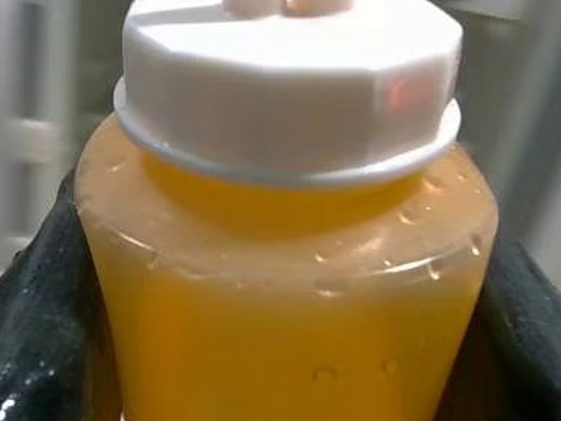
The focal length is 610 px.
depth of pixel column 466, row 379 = 6.9 centimeters
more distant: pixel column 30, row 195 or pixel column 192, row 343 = pixel column 30, row 195
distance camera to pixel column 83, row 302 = 6.0 centimeters
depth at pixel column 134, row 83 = 6.0 centimeters
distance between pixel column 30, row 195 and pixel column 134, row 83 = 56.4 centimeters
